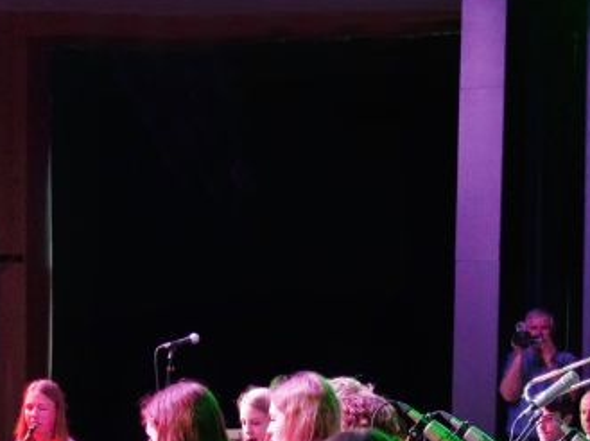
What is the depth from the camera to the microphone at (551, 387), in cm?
633.2
